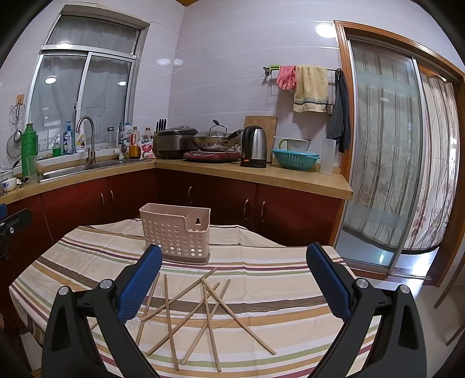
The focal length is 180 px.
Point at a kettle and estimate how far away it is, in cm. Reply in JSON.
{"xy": [254, 137], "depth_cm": 91.4}
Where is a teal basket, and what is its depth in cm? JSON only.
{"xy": [294, 160], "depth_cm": 96.8}
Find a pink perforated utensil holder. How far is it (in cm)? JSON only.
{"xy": [180, 230], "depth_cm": 42.7}
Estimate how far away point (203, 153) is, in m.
1.095
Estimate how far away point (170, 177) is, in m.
1.074
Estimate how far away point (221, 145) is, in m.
1.129
